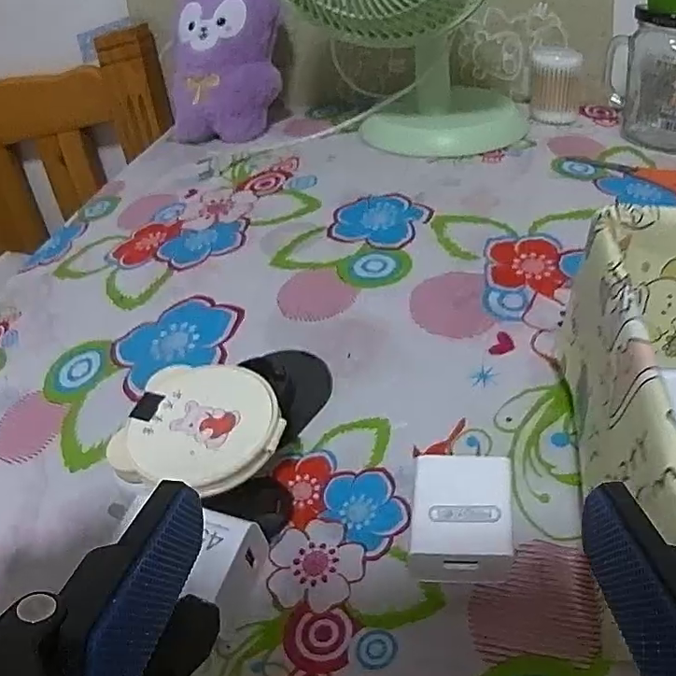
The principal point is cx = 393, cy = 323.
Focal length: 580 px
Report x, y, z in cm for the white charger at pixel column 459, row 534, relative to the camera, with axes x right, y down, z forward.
(2.5, 7.2, 20.0)
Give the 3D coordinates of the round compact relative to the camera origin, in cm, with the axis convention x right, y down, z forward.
(-8.1, 4.0, 24.1)
